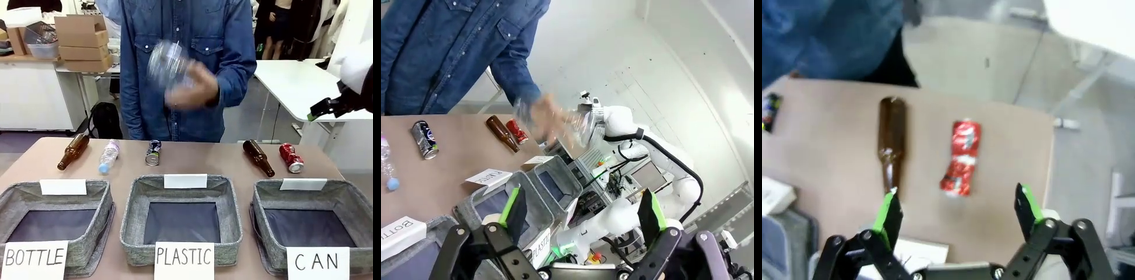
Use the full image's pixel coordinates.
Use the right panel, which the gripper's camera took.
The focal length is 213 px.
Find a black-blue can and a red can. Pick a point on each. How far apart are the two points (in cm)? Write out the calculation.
Black-blue can: at (770, 113), depth ≈ 40.8 cm
Red can: at (961, 157), depth ≈ 34.3 cm
Offset in the image plane ≈ 49.4 cm
Depth offset = 40.8 − 34.3 = 6.5 cm
Straight-line distance = √(offset in the image plane² + depth offset²) = √(49.4² + 6.5²) = 49.8 cm
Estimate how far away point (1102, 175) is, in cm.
117.5
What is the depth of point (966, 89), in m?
1.343
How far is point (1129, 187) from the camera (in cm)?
112.4
